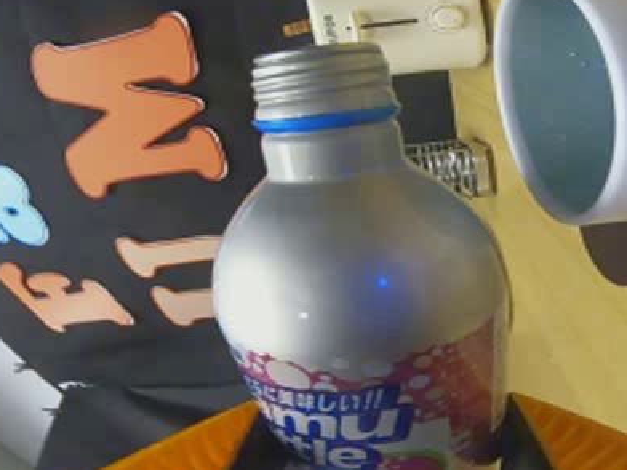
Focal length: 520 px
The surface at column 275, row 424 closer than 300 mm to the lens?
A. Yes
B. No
A. Yes
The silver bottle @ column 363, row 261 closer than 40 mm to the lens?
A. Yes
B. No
B. No
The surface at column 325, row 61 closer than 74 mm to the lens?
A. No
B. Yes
A. No
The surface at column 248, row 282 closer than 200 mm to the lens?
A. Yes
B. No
A. Yes
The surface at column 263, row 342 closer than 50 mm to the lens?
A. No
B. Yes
A. No
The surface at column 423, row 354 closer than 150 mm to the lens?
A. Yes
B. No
A. Yes
